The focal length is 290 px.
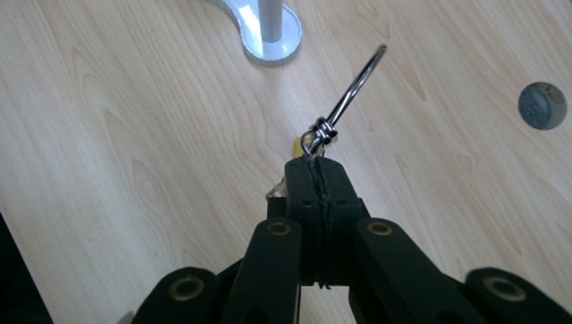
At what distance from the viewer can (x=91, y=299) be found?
26.6cm

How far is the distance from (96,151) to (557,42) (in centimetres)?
47.1

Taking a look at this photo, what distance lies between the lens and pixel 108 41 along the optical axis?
0.284 meters

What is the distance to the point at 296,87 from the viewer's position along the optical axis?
0.940ft

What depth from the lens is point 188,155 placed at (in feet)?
0.913

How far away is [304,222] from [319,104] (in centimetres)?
21.6

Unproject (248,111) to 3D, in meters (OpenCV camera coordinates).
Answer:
(-0.035, -0.048, 0.283)

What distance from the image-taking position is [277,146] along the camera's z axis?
0.926 feet

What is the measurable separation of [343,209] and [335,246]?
1.1 centimetres

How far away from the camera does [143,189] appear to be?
27.4 centimetres

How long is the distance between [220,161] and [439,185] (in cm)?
21.3

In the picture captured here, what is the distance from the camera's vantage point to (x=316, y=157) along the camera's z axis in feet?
0.457

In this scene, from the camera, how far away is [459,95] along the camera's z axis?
0.291 metres

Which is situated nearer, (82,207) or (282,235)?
(282,235)

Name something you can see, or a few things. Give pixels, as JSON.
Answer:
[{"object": "ring", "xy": [351, 92]}]

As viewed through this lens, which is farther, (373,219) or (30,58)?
(30,58)

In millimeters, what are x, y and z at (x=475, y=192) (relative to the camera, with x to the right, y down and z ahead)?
(186, 30, 285)
